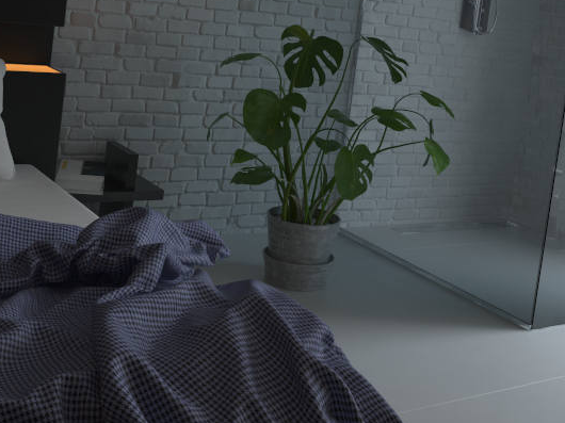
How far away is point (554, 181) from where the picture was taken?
3572 millimetres

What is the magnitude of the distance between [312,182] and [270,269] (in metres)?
0.91

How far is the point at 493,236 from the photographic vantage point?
3.87 meters

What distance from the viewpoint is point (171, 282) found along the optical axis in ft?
7.41

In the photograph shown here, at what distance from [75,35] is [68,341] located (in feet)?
7.83

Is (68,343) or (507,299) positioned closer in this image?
(68,343)

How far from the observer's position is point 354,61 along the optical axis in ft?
15.2

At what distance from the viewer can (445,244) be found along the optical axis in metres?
4.13

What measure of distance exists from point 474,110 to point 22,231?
2173mm

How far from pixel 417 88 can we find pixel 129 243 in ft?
7.70

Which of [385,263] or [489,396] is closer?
[489,396]

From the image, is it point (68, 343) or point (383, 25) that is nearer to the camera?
point (68, 343)

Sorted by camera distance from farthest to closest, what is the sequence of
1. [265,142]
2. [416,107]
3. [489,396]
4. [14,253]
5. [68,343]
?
1. [416,107]
2. [265,142]
3. [489,396]
4. [14,253]
5. [68,343]

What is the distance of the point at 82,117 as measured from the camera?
402cm

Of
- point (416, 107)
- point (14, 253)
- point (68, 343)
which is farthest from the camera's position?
point (416, 107)

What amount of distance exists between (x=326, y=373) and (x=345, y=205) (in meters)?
3.04

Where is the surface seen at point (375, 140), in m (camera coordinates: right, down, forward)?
(0.45, -0.34, 4.52)

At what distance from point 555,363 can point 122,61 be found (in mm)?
2127

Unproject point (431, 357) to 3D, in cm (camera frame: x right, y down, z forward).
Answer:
(52, 50, 337)

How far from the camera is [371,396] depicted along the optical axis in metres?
1.82

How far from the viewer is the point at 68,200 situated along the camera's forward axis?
10.4ft

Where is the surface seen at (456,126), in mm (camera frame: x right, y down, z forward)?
(751, -361, 4024)

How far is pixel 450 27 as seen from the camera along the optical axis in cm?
402
